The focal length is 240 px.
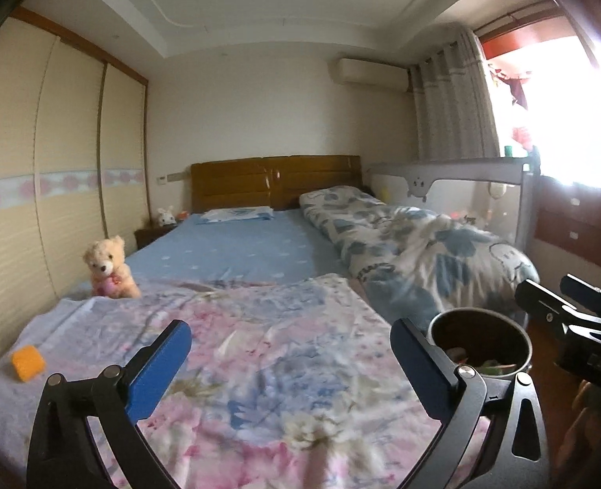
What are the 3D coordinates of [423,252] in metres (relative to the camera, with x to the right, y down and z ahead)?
(0.363, 0.021, 0.654)

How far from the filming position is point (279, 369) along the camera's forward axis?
0.31 m

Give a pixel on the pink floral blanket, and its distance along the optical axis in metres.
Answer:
(260, 366), 0.315 metres

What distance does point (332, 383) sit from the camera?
0.28m

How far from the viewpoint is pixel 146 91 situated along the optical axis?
1996mm

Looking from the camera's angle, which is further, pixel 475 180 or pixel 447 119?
pixel 447 119

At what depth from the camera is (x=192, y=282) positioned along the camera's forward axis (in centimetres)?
75.2

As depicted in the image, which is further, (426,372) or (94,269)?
(94,269)

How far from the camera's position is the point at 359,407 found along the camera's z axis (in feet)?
0.76

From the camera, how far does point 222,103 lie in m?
2.21

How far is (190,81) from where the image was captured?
2.08m

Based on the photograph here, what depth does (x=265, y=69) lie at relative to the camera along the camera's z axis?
215.2 centimetres

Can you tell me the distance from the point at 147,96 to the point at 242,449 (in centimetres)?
322.2

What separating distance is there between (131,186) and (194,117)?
3.289 feet

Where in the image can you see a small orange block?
(28, 362)

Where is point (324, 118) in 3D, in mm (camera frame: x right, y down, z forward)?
(271, -1347, 2354)

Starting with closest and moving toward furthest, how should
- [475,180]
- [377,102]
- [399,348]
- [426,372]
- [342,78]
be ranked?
[426,372], [399,348], [475,180], [342,78], [377,102]

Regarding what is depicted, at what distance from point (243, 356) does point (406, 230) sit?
81.3cm

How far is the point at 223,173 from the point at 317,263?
5.897 ft

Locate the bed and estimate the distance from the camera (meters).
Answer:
[236,252], 1.164 meters
